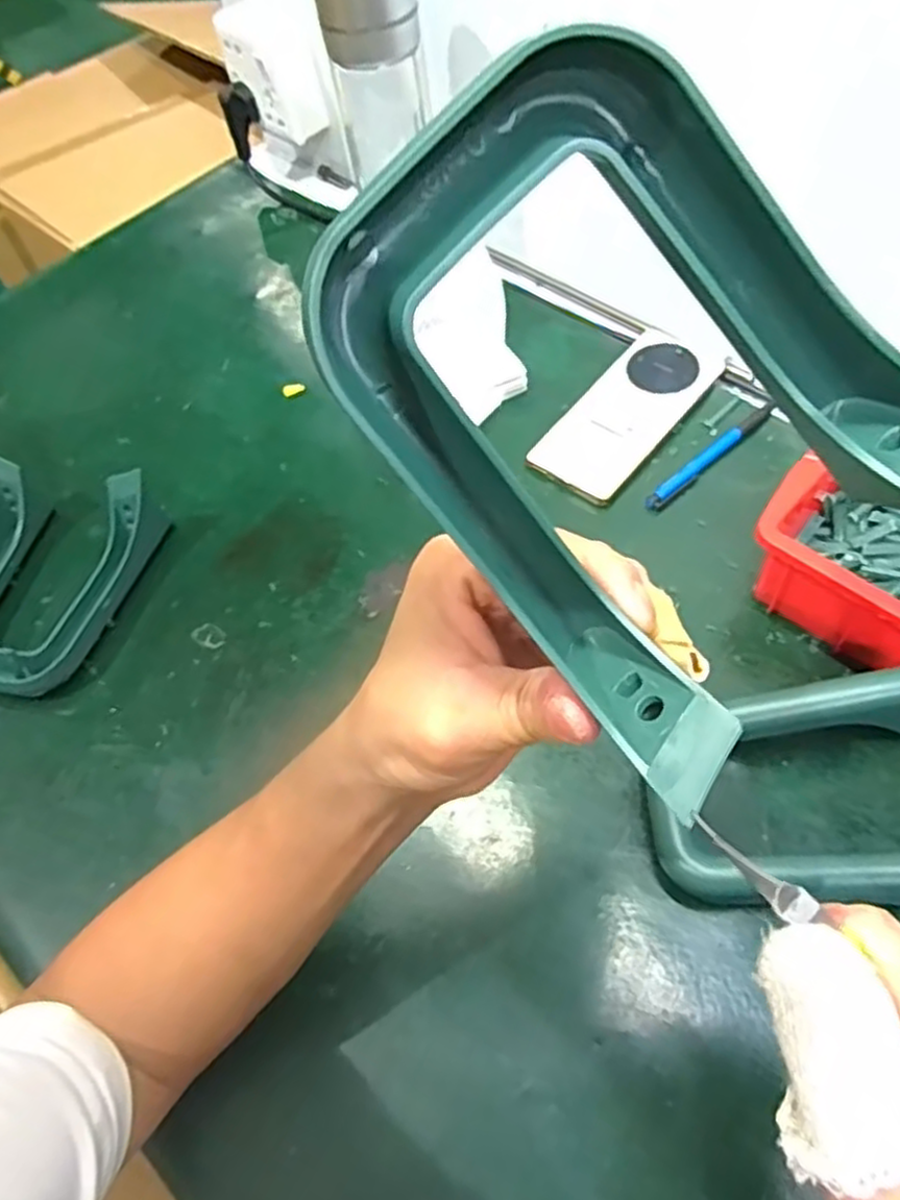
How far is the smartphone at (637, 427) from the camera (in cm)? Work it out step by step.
Opposite edges: (687, 345), (562, 483)
Physical size parallel to the image plane ≈ 14.2 cm
Size in pixels = sqrt((687 - 562)^2 + (483 - 345)^2) = 186 px
Focal length ≈ 750 px
Depth = focal length * physical size / size in pixels = 750 * 14.2 / 186 = 57.3 cm
